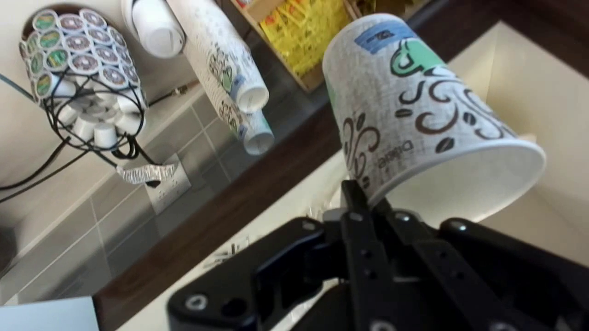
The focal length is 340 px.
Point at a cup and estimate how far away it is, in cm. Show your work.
Pixel: (414, 101)
Edges: (363, 190), (461, 80)
Size in the image = sqrt((461 - 363)^2 + (190 - 80)^2) = 147 px
Real size: about 6.8 cm
Depth = focal length * real size / size in the image = 340 * 6.8 / 147 = 15.7 cm
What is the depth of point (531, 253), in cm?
10.5
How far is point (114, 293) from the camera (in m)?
0.416
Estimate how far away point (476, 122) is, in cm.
13.6
